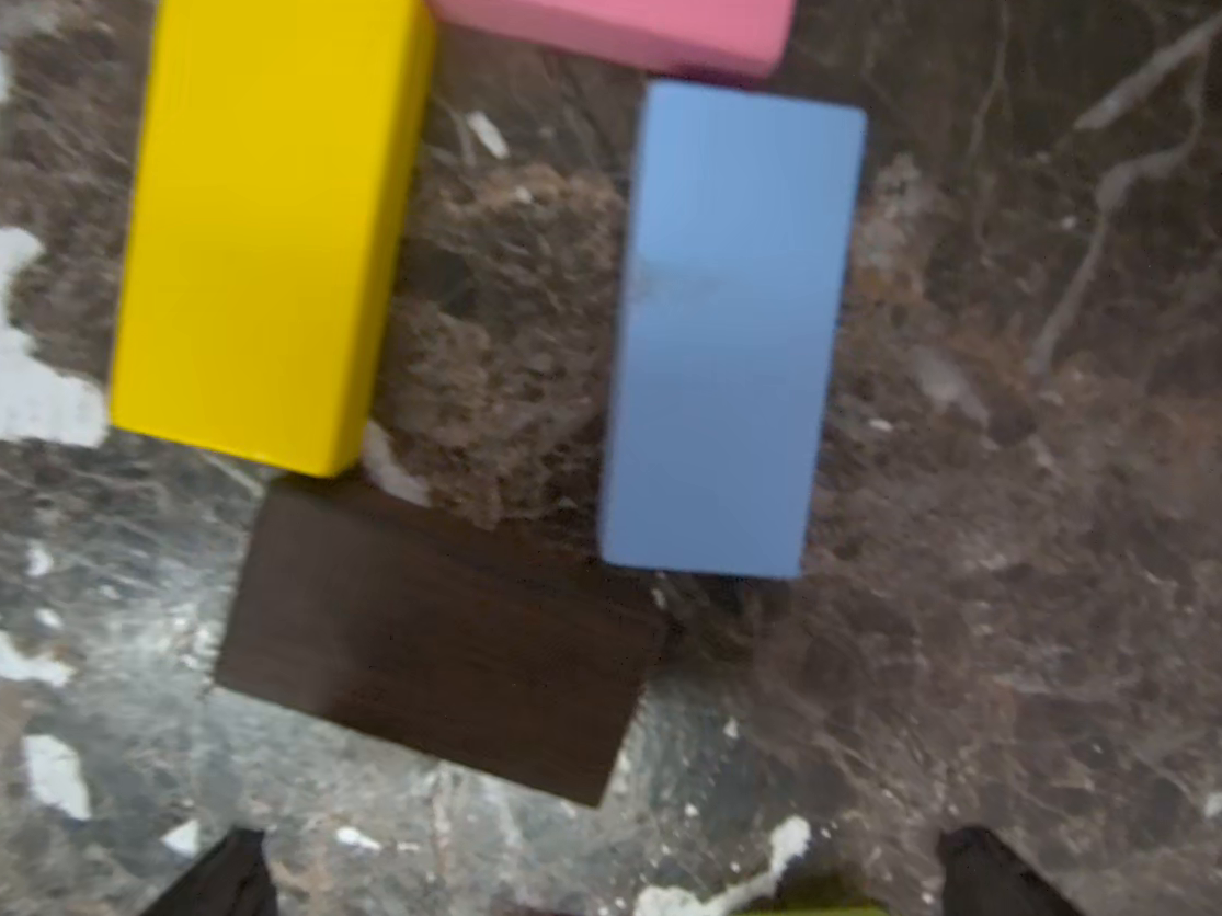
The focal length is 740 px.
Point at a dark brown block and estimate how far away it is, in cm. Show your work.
Pixel: (411, 627)
Endpoints: (244, 569), (637, 698)
Span in pixels = √((637 - 244)² + (698 - 569)²) = 414 px
Physical span ≈ 5.8 cm
Distance = focal length × physical span / span in pixels = 740 × 5.8 / 414 = 10.4 cm
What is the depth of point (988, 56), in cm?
10.9
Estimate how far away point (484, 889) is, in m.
0.129
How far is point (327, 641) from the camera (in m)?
0.105
